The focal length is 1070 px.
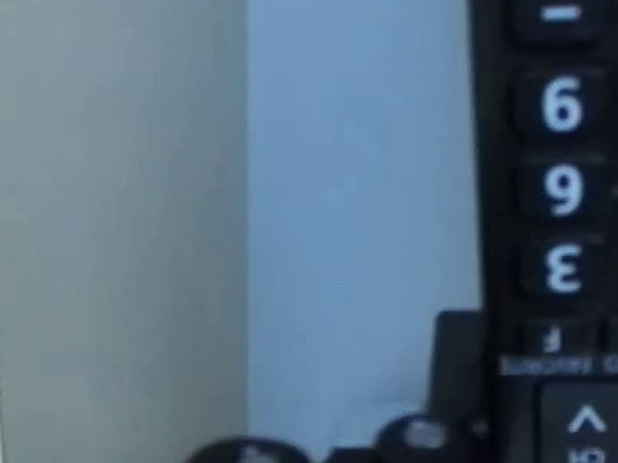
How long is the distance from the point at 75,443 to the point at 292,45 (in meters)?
0.164

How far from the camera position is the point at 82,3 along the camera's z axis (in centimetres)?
25.4

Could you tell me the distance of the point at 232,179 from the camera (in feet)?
1.235

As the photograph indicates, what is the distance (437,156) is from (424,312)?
0.195 feet

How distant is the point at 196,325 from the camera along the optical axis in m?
0.351

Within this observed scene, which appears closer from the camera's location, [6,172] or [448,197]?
[6,172]

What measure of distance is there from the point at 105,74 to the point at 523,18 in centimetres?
17.1

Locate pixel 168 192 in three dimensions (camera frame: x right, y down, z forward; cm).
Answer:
(-4.0, -1.1, 31.9)

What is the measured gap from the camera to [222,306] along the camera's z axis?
377 millimetres

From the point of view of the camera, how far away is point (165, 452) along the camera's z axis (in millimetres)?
335

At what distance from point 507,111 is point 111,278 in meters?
0.179

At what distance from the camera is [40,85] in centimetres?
23.7

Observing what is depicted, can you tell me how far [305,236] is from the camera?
39.5 centimetres

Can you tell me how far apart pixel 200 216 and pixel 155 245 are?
0.121 ft

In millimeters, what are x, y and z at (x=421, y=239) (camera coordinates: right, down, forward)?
(41, 3, 386)

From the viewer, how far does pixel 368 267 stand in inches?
15.47

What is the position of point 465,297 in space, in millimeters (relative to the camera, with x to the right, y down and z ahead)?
(58, 24, 388)

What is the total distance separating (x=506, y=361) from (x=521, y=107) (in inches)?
1.27

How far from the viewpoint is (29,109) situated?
0.233 m
